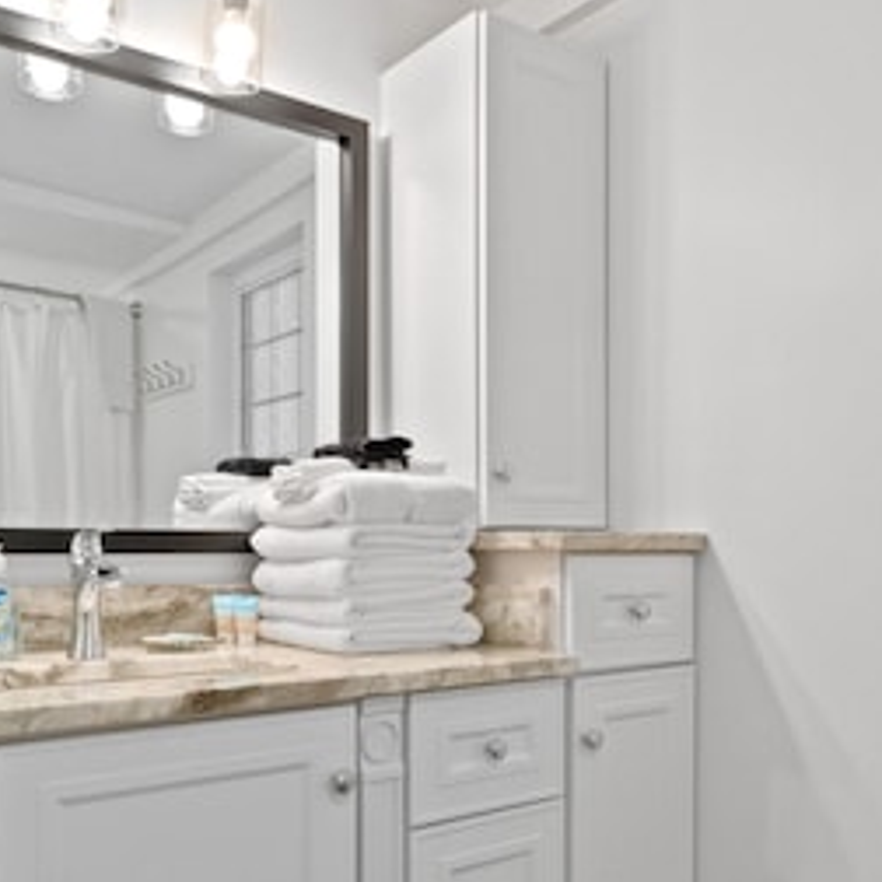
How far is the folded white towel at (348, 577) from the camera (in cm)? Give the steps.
Edges: (251, 582), (474, 566)
True size ≈ 38.3 cm
Size in pixels = √((474 − 251)² + (582 − 566)²) = 224 px
Focal length ≈ 1000 px
Distance from the camera = focal length × true size ÷ size in pixels = 1000 × 38.3 ÷ 224 = 171.0 cm
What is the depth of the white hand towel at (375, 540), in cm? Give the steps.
Edges: (250, 543), (471, 543)
True size ≈ 38.2 cm
Size in pixels = 471 − 250 = 221 px
Distance from the camera = focal length × true size ÷ size in pixels = 1000 × 38.2 ÷ 221 = 172.9 cm
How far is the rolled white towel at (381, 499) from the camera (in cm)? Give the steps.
Edges: (260, 504), (477, 504)
True size ≈ 36.8 cm
Size in pixels = 477 − 260 = 217 px
Distance from the camera = focal length × true size ÷ size in pixels = 1000 × 36.8 ÷ 217 = 169.6 cm
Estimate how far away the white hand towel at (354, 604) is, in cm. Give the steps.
Edges: (260, 614), (472, 602)
True size ≈ 36.7 cm
Size in pixels = √((472 − 260)² + (614 − 602)²) = 212 px
Distance from the camera = focal length × true size ÷ size in pixels = 1000 × 36.7 ÷ 212 = 173.1 cm
